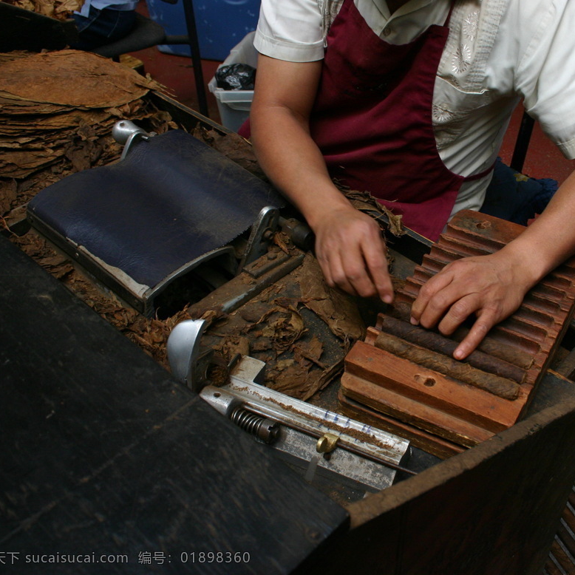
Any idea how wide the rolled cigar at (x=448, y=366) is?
approximately 1.6 centimeters

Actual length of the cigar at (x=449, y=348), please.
approximately 14.1 centimeters

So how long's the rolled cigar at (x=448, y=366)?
approximately 13.9 centimeters

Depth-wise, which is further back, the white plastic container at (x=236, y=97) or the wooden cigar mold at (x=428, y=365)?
the white plastic container

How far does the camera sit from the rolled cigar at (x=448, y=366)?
approximately 78.1 centimeters

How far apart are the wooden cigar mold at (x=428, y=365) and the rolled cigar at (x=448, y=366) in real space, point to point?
approximately 1.9 centimeters

